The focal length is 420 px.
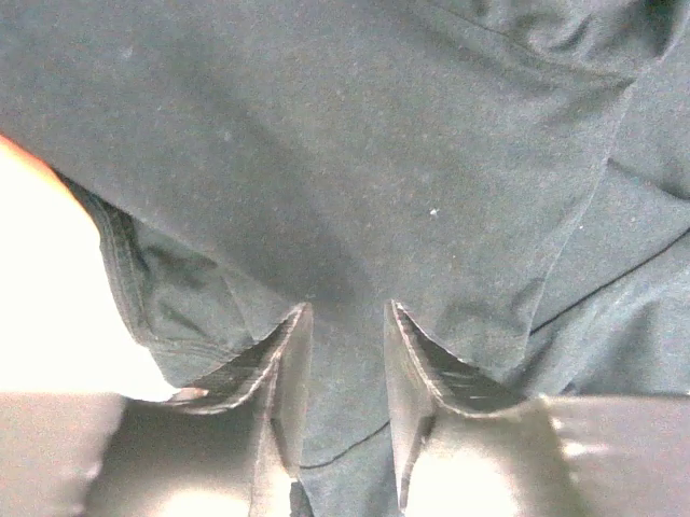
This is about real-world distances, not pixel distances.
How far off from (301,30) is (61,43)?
6.6 centimetres

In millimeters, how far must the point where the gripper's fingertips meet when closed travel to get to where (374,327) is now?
29

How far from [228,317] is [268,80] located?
0.104 meters

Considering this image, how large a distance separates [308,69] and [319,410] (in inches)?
5.96

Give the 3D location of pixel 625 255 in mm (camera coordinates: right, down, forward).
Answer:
(118, -2, 179)

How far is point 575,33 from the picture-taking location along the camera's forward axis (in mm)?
132

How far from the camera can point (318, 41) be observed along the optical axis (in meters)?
0.127

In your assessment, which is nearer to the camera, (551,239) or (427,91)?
(427,91)

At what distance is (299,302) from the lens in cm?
16.2

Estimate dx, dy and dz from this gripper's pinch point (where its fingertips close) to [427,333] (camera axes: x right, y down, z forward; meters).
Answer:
(0.034, 0.013, 0.032)

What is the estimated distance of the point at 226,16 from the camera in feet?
0.391

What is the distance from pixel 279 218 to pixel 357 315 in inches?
2.02

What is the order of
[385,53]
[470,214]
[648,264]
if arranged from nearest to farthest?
[385,53] < [470,214] < [648,264]

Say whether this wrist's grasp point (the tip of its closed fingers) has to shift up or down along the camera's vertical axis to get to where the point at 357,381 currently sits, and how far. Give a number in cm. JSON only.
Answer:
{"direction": "down", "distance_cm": 3.9}

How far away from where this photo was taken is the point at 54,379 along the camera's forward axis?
8.44 inches

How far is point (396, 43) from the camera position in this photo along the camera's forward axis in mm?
132

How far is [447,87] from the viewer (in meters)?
0.138

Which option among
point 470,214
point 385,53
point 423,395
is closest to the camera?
point 423,395

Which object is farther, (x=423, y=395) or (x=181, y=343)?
(x=181, y=343)

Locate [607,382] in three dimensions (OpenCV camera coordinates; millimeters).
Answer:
(137, 66, 224)

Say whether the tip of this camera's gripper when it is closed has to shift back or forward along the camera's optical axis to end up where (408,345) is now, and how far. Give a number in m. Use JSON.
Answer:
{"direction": "back", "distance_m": 0.048}

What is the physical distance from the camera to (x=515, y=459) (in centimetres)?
4.0

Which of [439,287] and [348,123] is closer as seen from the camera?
[348,123]

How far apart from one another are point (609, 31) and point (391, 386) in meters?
0.130

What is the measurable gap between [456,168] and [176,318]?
133mm

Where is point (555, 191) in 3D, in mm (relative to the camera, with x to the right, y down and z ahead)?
(77, -26, 157)

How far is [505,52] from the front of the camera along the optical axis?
0.447ft
